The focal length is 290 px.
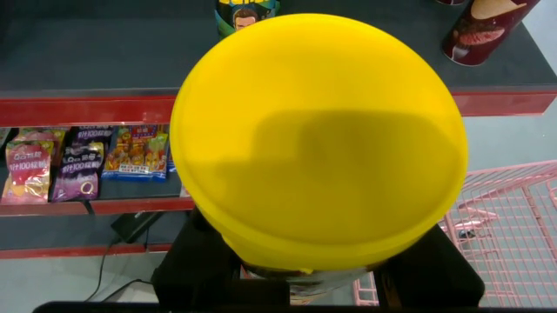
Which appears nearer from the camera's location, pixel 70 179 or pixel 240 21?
pixel 240 21

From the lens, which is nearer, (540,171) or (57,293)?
(540,171)

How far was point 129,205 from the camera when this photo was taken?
2.437ft

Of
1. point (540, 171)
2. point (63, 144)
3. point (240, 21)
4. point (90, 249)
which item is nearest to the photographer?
point (240, 21)

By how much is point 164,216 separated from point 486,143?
153.8cm

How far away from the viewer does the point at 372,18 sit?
1.507 ft

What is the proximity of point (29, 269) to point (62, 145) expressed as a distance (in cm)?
66.9

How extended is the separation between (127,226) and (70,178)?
36.9 cm

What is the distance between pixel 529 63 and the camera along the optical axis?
0.43m

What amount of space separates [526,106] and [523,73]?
5.0cm

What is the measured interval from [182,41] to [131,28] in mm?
83

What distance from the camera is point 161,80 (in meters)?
0.38

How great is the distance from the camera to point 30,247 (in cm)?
103.5

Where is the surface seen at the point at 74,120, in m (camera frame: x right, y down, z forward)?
(-0.273, -0.053, 0.381)

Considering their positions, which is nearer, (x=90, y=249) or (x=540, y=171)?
(x=540, y=171)

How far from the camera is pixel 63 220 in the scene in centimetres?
106.8

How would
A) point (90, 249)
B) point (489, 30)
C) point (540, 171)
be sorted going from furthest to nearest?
point (90, 249)
point (540, 171)
point (489, 30)

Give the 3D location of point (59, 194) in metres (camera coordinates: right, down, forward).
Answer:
(-0.552, 0.086, 0.719)

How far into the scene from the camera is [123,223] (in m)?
1.04

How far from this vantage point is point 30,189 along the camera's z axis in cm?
71.8

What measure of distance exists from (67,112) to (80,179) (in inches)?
17.22

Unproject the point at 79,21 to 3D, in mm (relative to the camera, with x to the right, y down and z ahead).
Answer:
(-300, -209, 427)

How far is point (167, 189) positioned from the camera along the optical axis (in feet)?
2.42
